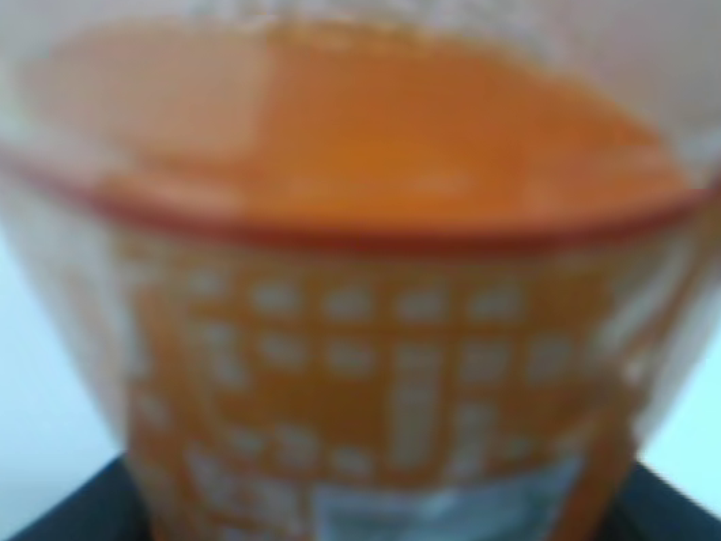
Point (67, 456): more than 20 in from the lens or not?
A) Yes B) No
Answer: B
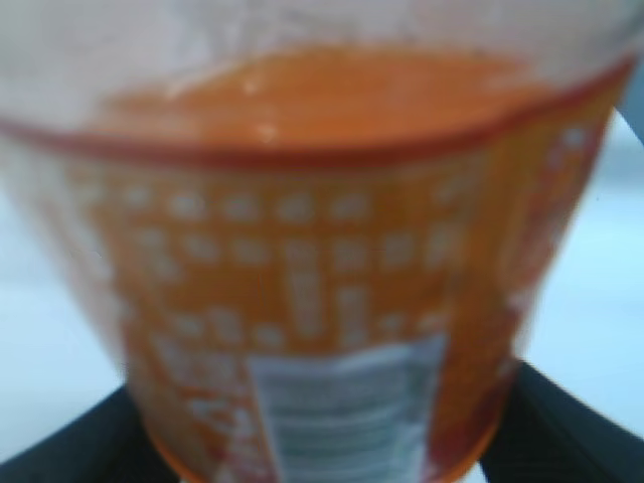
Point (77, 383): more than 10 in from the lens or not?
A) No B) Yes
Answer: A
